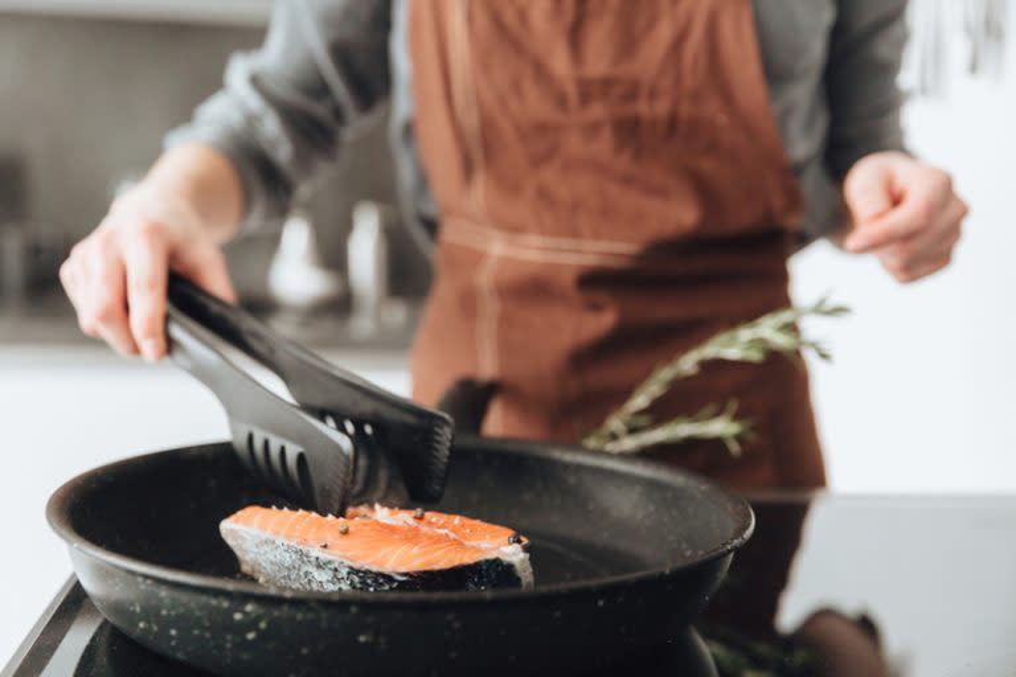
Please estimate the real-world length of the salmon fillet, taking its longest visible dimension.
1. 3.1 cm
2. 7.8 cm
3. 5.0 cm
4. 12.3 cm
4
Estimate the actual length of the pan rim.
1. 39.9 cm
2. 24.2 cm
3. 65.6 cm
2
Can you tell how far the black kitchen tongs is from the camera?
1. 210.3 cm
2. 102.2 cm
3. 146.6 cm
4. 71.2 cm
4
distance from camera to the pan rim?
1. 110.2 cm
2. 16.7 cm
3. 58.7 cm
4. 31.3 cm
3
